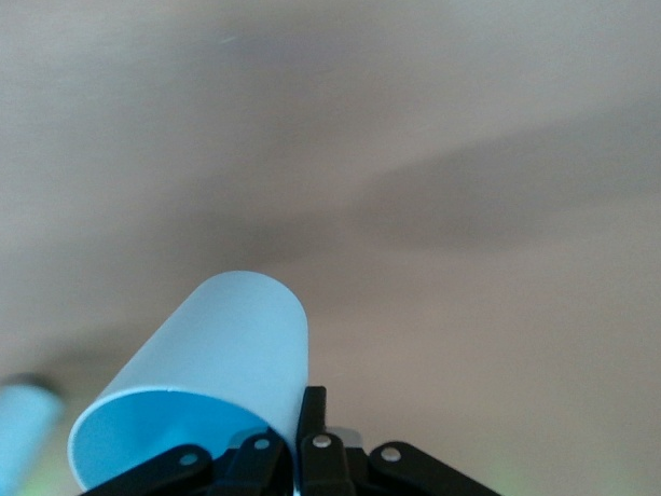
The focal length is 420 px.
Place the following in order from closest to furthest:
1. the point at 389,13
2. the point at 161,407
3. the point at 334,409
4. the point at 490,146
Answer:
the point at 161,407 → the point at 389,13 → the point at 490,146 → the point at 334,409

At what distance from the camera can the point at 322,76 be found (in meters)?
0.242

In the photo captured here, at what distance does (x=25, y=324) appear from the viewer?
0.393 metres

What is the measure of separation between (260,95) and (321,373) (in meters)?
0.249

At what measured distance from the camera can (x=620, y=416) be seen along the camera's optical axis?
1.197 ft

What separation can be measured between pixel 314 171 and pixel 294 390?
16.6cm

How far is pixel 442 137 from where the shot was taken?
252 millimetres

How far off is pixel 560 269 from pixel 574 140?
9.4cm

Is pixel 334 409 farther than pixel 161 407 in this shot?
Yes

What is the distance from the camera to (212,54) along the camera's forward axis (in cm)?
24.3

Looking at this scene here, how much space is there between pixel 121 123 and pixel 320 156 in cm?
13.4

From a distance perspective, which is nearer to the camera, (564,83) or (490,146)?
(564,83)

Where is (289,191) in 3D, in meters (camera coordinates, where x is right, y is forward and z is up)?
(-0.028, 0.286, 0.039)

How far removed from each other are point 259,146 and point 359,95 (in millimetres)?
72

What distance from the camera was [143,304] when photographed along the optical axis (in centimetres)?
36.5

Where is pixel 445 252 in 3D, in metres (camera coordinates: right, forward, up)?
(0.082, 0.297, -0.003)

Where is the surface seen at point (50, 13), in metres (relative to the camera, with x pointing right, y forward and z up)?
(-0.163, 0.243, 0.137)

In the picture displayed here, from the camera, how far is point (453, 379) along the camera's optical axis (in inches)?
14.43

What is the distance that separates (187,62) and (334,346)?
0.802 ft

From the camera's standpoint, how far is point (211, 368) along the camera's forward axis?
0.409ft

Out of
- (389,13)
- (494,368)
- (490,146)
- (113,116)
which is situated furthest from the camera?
(494,368)

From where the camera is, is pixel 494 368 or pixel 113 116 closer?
pixel 113 116

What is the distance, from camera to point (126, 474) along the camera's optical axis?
101 millimetres
